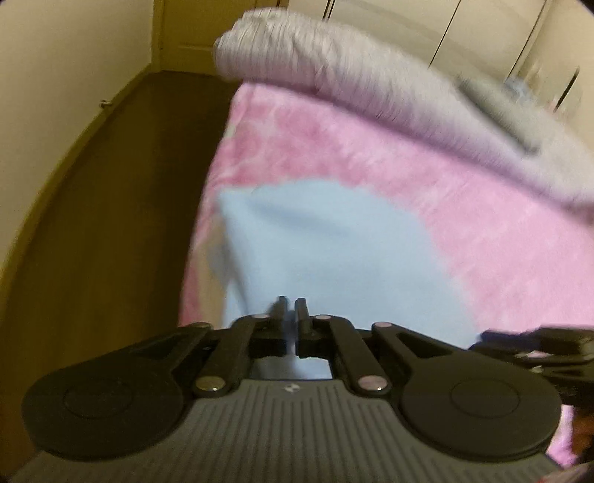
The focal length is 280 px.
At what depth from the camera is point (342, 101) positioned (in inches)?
23.88

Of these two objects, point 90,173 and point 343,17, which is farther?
point 343,17

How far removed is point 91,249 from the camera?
2.845ft

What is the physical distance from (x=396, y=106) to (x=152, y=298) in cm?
94.9

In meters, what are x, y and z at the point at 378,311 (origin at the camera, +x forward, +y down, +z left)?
(0.178, 0.048, -0.058)

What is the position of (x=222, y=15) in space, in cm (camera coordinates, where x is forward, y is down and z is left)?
(141.7, -157.6, 49.8)

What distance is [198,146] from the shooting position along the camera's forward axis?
132.8 centimetres

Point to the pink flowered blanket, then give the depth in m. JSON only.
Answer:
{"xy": [483, 230], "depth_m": 0.520}

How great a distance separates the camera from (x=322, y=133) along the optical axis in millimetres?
521

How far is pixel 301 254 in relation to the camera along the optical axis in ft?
0.621

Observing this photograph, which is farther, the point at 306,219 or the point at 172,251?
the point at 172,251

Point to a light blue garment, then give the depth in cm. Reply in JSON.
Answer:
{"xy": [327, 253], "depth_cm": 19.5}

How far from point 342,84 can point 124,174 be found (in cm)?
105.8

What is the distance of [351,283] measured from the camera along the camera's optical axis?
18.4 centimetres

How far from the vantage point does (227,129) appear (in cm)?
46.9

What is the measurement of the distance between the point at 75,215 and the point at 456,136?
1412 mm

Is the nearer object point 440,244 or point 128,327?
point 440,244

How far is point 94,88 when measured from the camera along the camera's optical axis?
100.4 centimetres

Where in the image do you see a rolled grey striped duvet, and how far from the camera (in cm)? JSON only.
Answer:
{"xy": [353, 74], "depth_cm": 54.8}

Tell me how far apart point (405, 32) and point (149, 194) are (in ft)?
6.556
